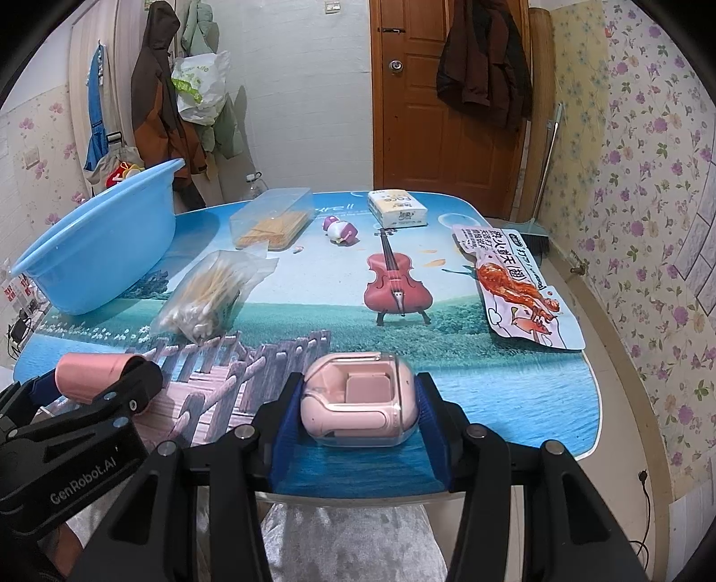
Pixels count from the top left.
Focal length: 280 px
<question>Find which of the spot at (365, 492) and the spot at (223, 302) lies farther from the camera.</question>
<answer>spot at (223, 302)</answer>
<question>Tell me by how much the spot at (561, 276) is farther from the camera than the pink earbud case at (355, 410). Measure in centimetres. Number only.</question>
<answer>100.5</answer>
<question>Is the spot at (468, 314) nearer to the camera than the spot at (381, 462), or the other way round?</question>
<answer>spot at (381, 462)</answer>
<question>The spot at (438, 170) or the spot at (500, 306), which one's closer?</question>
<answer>spot at (500, 306)</answer>
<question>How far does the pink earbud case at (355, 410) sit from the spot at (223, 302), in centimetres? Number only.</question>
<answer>11.9</answer>
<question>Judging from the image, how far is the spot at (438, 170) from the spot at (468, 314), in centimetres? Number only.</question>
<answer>151.8</answer>
